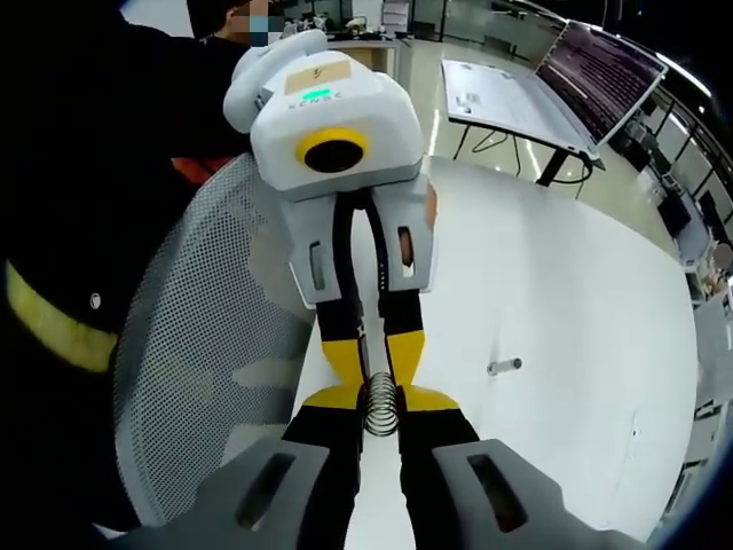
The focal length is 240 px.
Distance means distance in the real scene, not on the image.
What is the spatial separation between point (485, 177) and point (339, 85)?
1.366 ft

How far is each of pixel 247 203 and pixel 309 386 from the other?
0.681ft

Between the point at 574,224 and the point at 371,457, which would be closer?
the point at 371,457

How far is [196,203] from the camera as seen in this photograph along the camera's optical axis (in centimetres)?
16.3

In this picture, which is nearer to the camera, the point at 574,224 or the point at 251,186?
the point at 251,186

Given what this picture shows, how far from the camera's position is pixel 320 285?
0.437 ft

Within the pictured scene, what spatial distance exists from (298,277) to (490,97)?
41.3cm

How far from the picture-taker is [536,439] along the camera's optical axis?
0.207 meters

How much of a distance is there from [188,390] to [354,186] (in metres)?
0.234

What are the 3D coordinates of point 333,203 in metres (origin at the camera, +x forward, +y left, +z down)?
(0.127, 0.023, -0.042)

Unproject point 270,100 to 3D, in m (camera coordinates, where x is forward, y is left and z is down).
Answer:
(0.064, 0.038, -0.065)

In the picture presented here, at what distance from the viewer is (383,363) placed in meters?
0.260

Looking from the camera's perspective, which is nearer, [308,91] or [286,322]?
[308,91]

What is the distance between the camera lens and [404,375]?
0.427 ft

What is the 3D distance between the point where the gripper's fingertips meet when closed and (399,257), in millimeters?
74

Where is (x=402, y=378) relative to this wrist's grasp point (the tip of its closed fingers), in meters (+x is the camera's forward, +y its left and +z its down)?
(0.005, -0.011, -0.005)

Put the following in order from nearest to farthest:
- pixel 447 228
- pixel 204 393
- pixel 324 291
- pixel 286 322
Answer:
pixel 324 291 < pixel 204 393 < pixel 286 322 < pixel 447 228

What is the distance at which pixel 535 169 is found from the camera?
165.1 centimetres

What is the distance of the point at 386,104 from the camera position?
0.211 feet

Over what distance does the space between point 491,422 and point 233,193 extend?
0.369 m

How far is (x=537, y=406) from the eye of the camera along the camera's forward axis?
0.227 meters

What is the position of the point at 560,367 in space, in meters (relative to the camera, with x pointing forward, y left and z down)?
(0.246, -0.254, 0.121)

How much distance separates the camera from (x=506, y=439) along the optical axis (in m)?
0.213

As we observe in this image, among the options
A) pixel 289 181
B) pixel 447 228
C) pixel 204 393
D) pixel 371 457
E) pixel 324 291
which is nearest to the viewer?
pixel 289 181

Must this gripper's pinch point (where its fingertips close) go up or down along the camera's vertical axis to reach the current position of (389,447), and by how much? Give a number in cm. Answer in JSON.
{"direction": "down", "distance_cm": 12.1}

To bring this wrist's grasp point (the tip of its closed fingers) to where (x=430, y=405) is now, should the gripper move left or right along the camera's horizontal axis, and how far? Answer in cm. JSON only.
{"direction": "right", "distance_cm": 1.8}

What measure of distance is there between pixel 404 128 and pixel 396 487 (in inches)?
12.25
